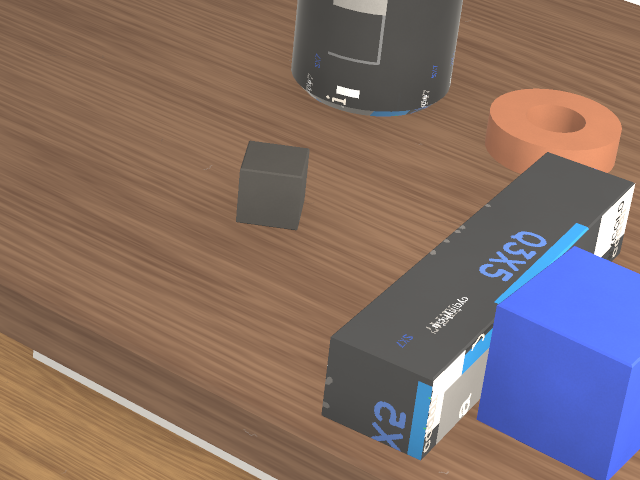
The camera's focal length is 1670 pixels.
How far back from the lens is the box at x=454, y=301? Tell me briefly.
Approximately 0.681 meters.
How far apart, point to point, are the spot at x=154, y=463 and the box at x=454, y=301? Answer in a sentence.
It comes to 1.279 meters.
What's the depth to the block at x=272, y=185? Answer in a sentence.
I'd say 0.783 meters.
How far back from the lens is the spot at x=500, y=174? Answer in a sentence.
The depth is 0.862 meters.
